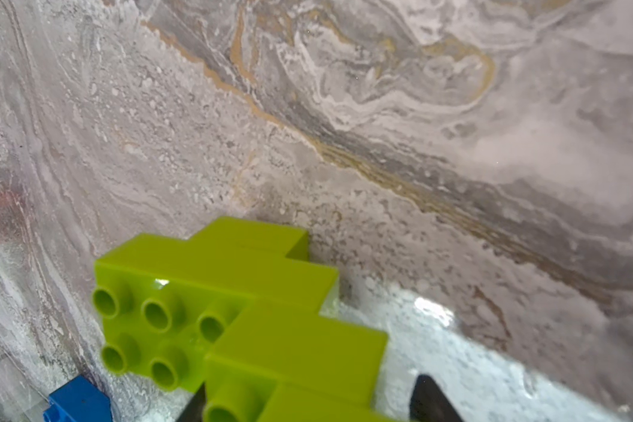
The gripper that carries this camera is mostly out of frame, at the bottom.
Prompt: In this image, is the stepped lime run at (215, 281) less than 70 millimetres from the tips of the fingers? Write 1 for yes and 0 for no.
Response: 1

